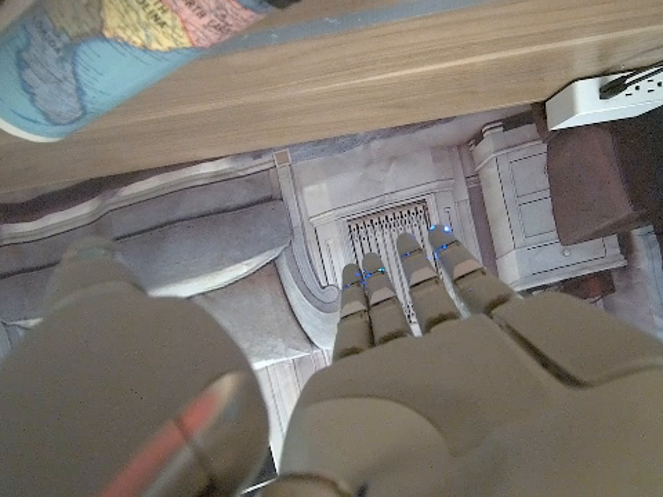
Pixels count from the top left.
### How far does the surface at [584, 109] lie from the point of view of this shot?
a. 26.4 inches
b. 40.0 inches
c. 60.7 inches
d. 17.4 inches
d

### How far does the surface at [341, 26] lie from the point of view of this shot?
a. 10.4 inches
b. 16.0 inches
a

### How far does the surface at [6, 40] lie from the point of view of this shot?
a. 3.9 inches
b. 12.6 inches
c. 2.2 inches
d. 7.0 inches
d

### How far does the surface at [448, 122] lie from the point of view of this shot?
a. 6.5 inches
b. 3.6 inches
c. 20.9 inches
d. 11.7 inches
c

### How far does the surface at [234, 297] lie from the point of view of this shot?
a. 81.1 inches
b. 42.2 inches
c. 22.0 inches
c

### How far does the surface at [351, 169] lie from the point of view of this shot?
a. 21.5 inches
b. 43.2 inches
a

